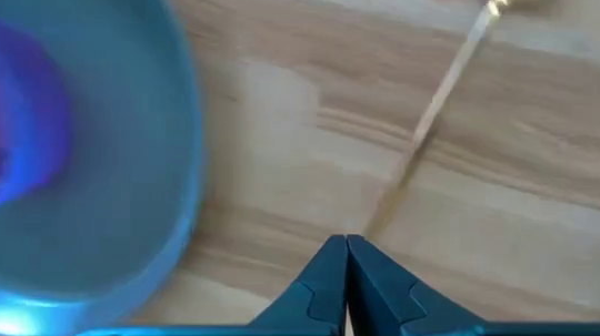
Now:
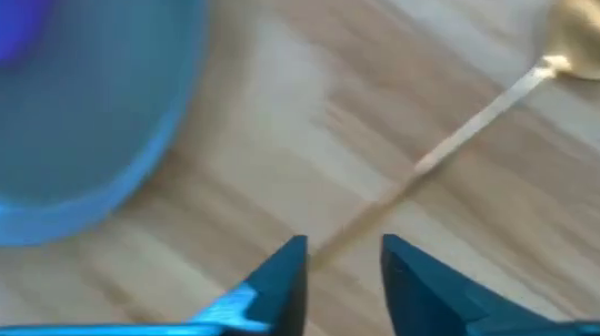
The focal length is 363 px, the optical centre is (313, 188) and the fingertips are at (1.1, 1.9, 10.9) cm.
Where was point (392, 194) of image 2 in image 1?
[403, 167]
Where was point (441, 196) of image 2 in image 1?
[448, 149]
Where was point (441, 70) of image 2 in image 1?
[406, 43]
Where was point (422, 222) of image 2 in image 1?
[444, 177]
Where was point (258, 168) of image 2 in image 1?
[284, 187]
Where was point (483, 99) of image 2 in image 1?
[452, 52]
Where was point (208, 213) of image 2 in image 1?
[256, 243]
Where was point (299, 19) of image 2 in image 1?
[271, 49]
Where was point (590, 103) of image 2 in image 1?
[547, 19]
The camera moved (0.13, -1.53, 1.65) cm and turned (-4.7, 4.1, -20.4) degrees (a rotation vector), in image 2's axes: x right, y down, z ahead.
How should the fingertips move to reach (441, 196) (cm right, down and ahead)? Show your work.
Same point in image 1: (448, 149)
Lens distortion: small
Without the rotation = (448, 149) rotated by (4.7, -4.1, 20.4) degrees = (431, 165)
Shift in y = 165 − 196 = -31 px
Pixels from centre = 165 − 188 = -23 px
Depth = (focal length × move down − pixels from centre × move ahead) ÷ shift = (363 × (-1.53) − (-23) × 1.65) ÷ (-31) = (-555.39 − (-37.95)) ÷ (-31) = -517.44 ÷ (-31) = 16.7 cm
Right of the camera = (x − centre x) × depth ÷ focal length = (441 − 313) × 16.7 ÷ 363 = 5.9 cm
Down from the camera = (y − centre y) × depth ÷ focal length = (196 − 188) × 16.7 ÷ 363 = 0.4 cm
From the fingertips = (right, down, depth) − fingertips = (5.9, 0.4, 16.7) − (1.1, 1.9, 10.9) = (4.8, -1.5, 5.8) cm
Between the fingers? no
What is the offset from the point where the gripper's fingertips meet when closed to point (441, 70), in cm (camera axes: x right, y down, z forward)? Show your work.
Same point in image 1: (406, 43)
Lens distortion: small
Without the rotation = (406, 43) rotated by (4.7, -4.1, 20.4) degrees = (432, 49)
Shift in y = 49 − 70 = -21 px
Pixels from centre = 49 − 188 = -139 px
Depth = (focal length × move down − pixels from centre × move ahead) ÷ shift = (363 × (-1.53) − (-139) × 1.65) ÷ (-21) = (-555.39 − (-229.35)) ÷ (-21) = -326.04 ÷ (-21) = 15.5 cm
Right of the camera = (x − centre x) × depth ÷ focal length = (441 − 313) × 15.5 ÷ 363 = 5.5 cm
Down from the camera = (y − centre y) × depth ÷ focal length = (70 − 188) × 15.5 ÷ 363 = -5.0 cm
From the fingertips = (right, down, depth) − fingertips = (5.5, -5.0, 15.5) − (1.1, 1.9, 10.9) = (4.4, -6.9, 4.6) cm
Between the fingers? no
